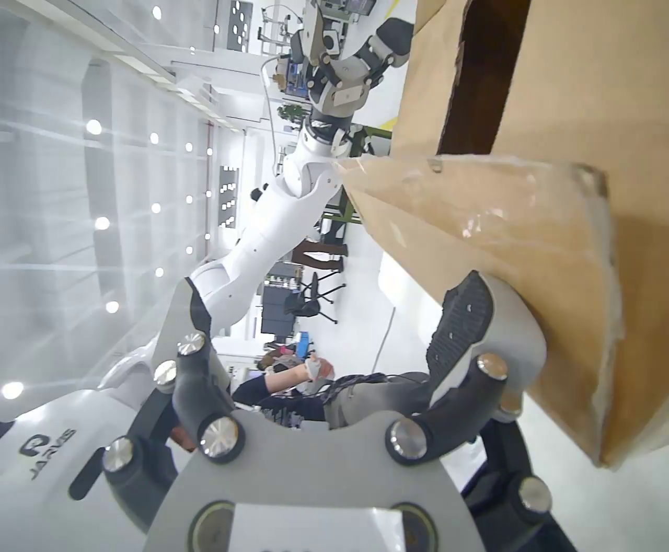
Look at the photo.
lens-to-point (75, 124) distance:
4.1 m
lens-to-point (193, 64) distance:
5.7 m
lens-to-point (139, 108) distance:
5.4 m
